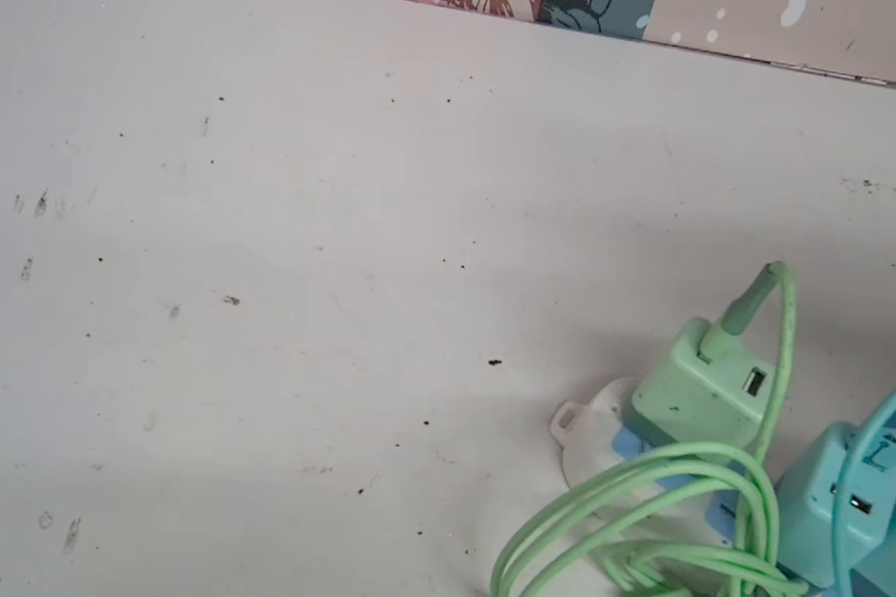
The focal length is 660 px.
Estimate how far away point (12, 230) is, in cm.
28.7
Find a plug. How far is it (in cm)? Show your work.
Pixel: (698, 400)
Edges: (680, 332), (767, 399)
Size in the image = √((767 − 680)² + (399 − 332)²) = 110 px
Real size ≈ 3.5 cm
Distance from the camera = focal length × real size ÷ size in the image = 660 × 3.5 ÷ 110 = 21.0 cm
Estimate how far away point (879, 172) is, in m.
0.451
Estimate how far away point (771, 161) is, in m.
0.432
